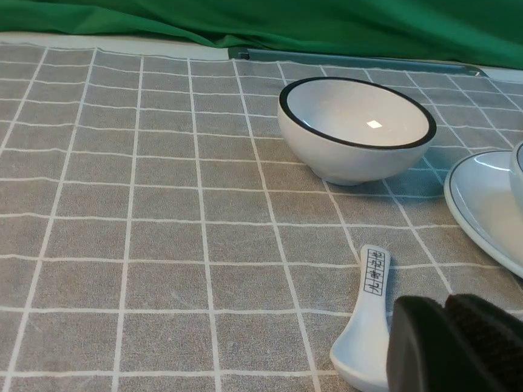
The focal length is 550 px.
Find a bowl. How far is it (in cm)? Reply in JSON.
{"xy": [358, 131], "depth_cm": 42.6}
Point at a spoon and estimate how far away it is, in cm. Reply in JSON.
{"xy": [358, 351], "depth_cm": 27.1}
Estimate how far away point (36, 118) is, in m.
0.43
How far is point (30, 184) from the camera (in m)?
0.36
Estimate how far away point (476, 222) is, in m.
0.37
